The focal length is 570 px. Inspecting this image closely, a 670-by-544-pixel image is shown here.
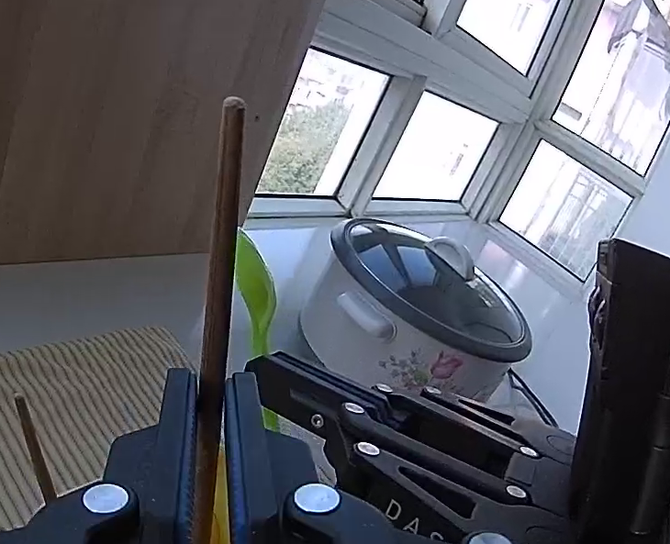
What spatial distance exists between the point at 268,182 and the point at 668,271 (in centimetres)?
92.7

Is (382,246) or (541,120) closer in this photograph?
(382,246)

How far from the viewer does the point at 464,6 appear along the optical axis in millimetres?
1135

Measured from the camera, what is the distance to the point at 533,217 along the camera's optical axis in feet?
5.915

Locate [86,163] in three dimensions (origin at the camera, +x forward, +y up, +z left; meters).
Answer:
(0.564, 0.119, 0.267)

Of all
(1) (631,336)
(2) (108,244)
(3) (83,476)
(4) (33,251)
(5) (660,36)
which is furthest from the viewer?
(5) (660,36)

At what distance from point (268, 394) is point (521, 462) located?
0.097 meters

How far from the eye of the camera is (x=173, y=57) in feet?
1.889

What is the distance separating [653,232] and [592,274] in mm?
253

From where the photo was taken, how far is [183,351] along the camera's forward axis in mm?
566

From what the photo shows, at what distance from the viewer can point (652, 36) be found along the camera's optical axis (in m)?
1.518

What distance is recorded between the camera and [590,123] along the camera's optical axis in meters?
1.644

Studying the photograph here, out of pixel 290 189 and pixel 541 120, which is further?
pixel 541 120

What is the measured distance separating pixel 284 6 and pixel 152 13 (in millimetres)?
195

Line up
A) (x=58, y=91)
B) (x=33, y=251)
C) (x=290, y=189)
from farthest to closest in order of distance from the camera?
(x=290, y=189) > (x=33, y=251) > (x=58, y=91)

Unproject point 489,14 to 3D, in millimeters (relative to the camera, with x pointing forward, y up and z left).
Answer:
(1237, 604, -401)

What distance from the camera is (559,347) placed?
1.206 metres

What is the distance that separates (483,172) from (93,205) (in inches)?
55.02

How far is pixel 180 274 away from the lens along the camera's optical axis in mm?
710

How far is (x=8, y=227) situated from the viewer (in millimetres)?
527

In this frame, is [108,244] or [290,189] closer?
[108,244]

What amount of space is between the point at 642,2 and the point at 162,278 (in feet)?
5.708

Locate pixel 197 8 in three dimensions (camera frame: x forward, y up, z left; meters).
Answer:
(0.563, 0.291, 0.141)
